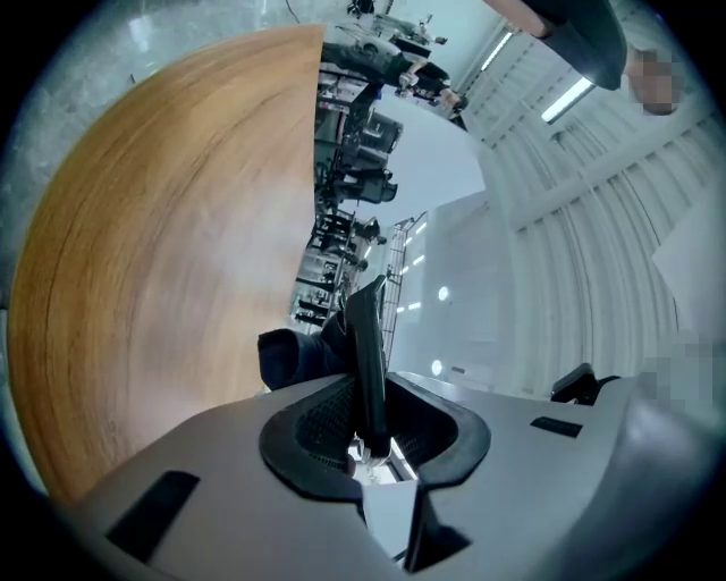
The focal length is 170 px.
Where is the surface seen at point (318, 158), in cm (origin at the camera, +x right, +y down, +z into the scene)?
(-68.8, -180.3, 200.0)

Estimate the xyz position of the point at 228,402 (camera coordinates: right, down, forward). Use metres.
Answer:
(-0.405, 0.333, 0.362)

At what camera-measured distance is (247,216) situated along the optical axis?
32.3 centimetres

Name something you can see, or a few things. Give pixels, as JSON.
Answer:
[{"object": "table", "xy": [149, 226]}, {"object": "calculator", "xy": [369, 364]}]

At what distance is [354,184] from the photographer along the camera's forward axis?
74.86 inches

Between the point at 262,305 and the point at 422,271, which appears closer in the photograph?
the point at 262,305

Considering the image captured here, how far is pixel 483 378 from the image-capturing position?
12.925ft

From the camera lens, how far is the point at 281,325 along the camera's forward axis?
88.6 cm

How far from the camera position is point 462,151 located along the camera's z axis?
234.3 centimetres

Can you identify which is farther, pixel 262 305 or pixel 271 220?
pixel 262 305

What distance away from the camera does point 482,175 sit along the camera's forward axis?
2117mm

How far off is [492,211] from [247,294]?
2.691 meters

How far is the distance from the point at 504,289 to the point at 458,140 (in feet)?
8.413

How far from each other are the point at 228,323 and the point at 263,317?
0.820 ft

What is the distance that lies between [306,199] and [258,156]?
499 millimetres

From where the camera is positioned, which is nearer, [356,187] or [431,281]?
[356,187]

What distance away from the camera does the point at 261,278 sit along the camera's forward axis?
1.624ft

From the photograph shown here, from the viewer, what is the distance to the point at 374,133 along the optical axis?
60.00 inches
